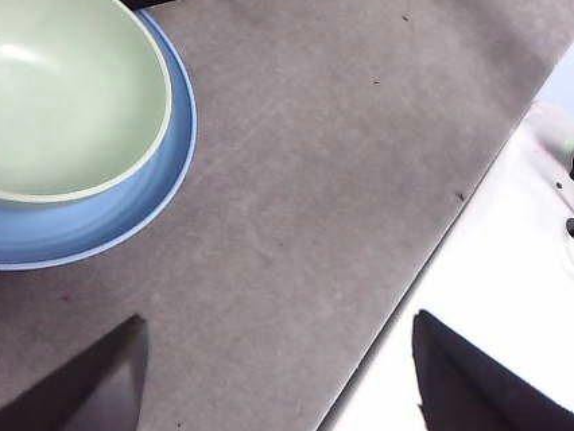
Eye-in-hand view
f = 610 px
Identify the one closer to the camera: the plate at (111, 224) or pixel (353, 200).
the plate at (111, 224)
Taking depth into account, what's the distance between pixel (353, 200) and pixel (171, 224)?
12.7 cm
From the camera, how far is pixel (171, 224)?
35.8 cm
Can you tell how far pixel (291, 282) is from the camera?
37.5 cm
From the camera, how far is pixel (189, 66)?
40.4 cm
